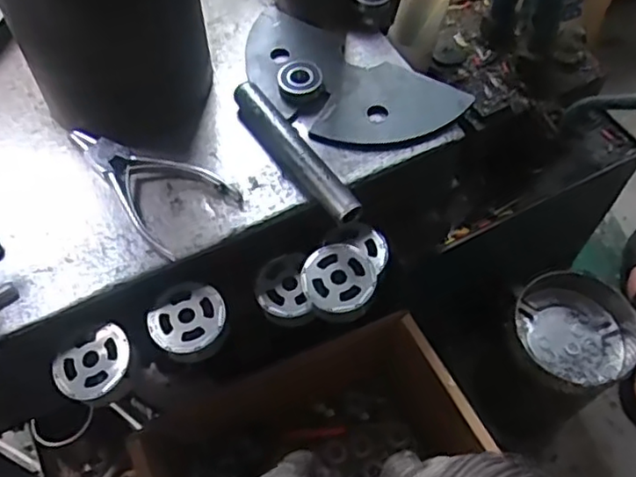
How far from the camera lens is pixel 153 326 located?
0.438m

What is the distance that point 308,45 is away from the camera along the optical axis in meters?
0.541

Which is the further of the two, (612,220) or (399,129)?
(612,220)

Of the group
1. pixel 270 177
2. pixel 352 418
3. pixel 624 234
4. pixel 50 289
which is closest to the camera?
pixel 50 289

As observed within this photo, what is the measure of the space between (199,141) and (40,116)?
0.130 m

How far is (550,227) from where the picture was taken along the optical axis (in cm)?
92.5

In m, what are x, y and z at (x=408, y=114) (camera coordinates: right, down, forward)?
(0.069, -0.094, 0.496)

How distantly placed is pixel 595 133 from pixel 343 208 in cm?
44.5

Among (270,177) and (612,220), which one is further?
(612,220)

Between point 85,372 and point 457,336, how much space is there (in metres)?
0.502

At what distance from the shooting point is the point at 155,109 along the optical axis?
0.473 m

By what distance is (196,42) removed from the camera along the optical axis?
1.601 ft

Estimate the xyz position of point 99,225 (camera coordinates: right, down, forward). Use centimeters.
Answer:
(-15.3, -0.9, 45.1)

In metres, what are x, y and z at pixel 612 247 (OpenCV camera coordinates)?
(0.438, 0.013, 0.975)

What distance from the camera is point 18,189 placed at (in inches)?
18.56

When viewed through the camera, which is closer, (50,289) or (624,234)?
(50,289)

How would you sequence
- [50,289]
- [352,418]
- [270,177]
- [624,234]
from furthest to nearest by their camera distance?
1. [624,234]
2. [352,418]
3. [270,177]
4. [50,289]

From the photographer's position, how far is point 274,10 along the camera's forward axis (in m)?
0.565

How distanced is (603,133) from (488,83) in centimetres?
19.6

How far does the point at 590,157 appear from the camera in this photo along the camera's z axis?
0.725 metres

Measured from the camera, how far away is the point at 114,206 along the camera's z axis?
45.6 centimetres

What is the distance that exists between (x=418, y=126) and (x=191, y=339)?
0.227 metres

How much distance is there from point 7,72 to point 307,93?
0.828 feet
